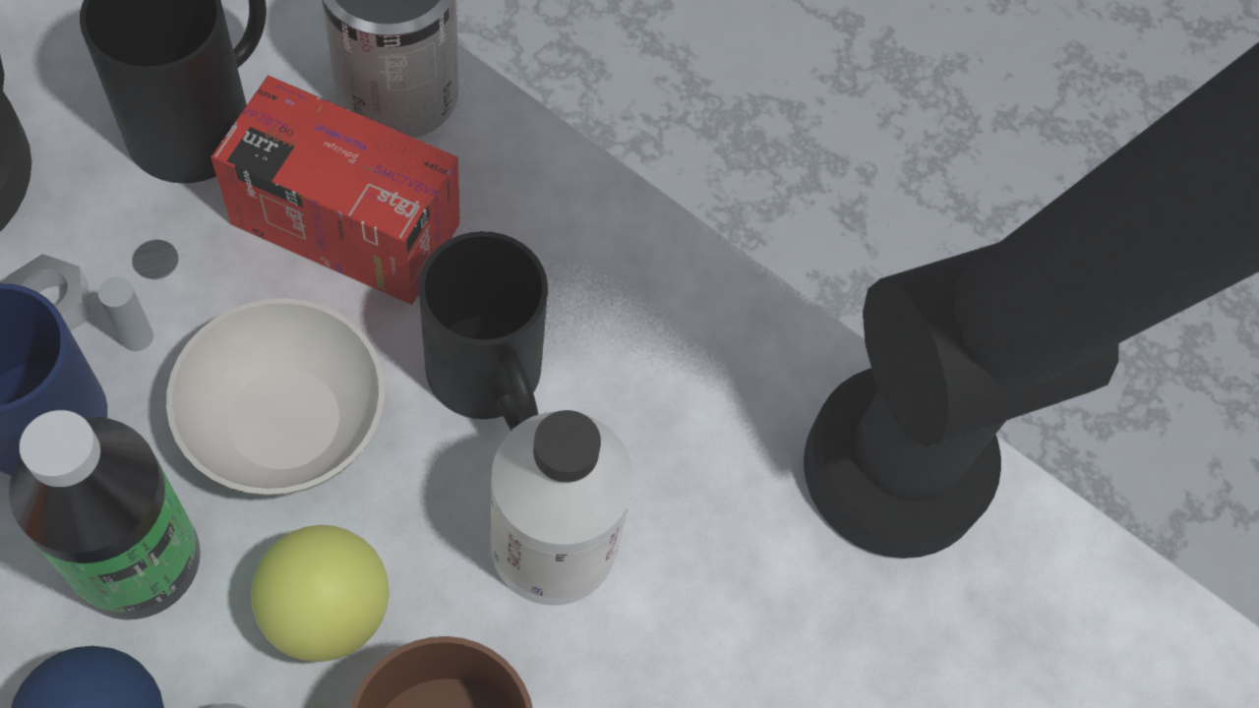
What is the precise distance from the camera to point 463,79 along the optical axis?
36.26 inches

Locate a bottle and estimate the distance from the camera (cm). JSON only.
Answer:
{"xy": [559, 505], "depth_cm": 68.1}

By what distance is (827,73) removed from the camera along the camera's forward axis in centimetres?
191.3

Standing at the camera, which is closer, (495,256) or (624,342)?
(495,256)

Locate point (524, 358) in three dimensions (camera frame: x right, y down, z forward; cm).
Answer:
(-5.4, 0.2, 77.4)

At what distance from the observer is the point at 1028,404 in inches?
25.94

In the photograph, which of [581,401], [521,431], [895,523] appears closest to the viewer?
[521,431]

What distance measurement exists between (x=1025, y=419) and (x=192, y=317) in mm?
1138

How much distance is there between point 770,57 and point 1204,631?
1235 mm

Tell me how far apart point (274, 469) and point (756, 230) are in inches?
42.66

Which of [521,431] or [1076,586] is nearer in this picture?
[521,431]

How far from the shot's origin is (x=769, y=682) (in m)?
0.78

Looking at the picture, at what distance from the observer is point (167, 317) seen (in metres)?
0.83

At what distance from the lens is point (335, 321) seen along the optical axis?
0.80 meters

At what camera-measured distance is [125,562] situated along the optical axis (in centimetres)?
68.8

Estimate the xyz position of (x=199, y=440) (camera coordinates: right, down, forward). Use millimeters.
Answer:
(-226, 45, 785)

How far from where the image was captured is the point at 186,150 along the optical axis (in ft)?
2.77

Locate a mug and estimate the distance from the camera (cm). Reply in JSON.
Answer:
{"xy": [484, 306], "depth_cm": 83.7}

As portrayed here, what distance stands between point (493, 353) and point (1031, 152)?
4.268 ft
